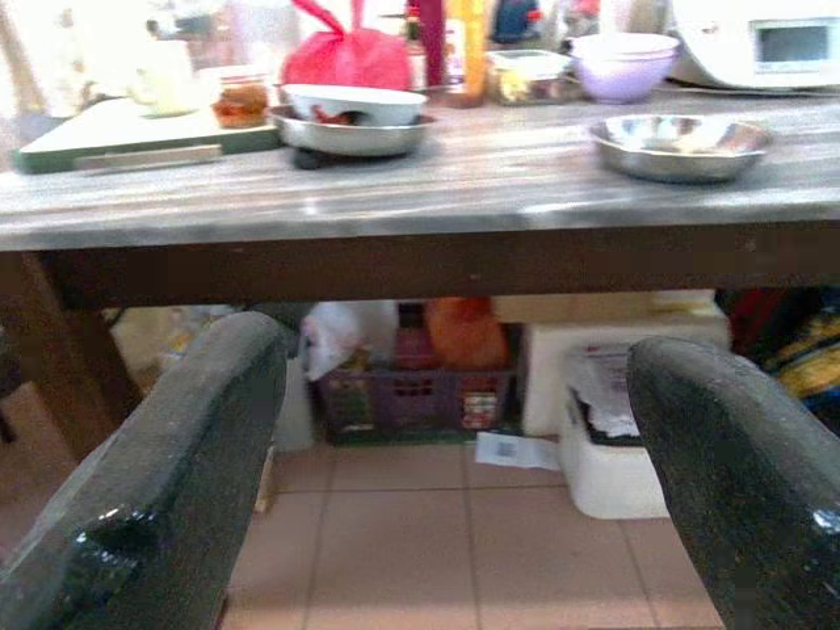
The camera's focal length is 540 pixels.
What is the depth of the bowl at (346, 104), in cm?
55.2
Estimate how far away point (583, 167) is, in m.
0.512
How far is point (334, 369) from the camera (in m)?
1.085
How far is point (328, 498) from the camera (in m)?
1.069
